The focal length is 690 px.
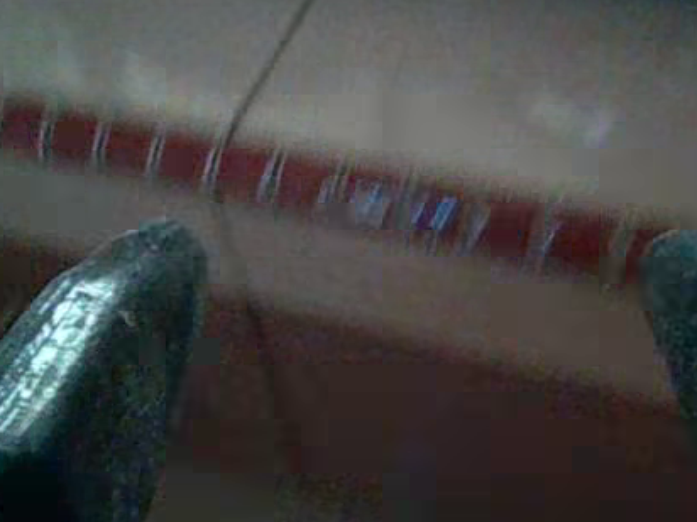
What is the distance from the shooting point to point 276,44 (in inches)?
8.41

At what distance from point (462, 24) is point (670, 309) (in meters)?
0.148

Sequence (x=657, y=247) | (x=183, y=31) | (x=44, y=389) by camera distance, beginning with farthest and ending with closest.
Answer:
(x=183, y=31) > (x=657, y=247) > (x=44, y=389)

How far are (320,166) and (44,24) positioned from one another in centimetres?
11.6

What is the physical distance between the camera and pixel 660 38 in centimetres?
20.2

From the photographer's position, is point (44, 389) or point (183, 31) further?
point (183, 31)

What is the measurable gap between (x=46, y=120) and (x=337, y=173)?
97mm

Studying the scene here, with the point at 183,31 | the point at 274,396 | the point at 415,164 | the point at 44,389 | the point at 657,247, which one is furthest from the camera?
the point at 274,396

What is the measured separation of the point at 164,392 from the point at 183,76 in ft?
0.482

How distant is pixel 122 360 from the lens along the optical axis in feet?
0.238

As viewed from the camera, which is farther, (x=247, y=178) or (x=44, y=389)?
(x=247, y=178)

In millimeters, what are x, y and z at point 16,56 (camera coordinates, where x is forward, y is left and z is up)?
(221, 108, 67)

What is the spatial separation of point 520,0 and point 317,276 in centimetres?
11.3

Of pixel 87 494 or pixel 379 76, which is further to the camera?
pixel 379 76

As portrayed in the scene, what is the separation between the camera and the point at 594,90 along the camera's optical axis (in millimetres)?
193

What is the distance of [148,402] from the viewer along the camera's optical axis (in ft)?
0.259

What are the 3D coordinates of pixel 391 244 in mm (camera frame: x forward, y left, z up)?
(201, -13, 5)

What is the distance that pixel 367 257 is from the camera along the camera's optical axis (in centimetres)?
20.9

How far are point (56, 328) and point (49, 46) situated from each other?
18.4cm

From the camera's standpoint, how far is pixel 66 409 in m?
0.063

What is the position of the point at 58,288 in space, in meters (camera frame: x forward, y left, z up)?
(0.076, 0.032, -0.003)

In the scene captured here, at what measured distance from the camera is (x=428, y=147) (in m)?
0.184

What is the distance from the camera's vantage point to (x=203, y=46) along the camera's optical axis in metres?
0.216
